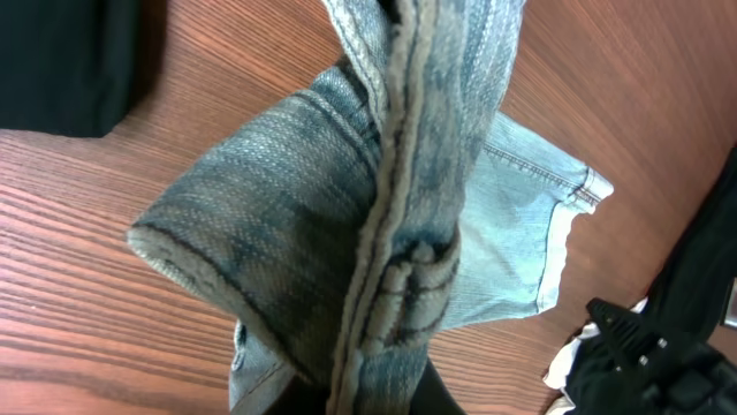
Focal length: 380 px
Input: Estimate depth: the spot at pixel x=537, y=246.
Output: About 42.4 cm.
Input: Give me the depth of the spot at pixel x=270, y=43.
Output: I'd estimate 24.7 cm.
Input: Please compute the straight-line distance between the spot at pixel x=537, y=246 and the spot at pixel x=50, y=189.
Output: Approximately 43.5 cm.
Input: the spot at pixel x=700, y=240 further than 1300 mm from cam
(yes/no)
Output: no
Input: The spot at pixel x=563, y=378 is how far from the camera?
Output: The depth is 53.9 cm.
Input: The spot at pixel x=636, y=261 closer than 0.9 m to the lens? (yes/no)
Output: yes
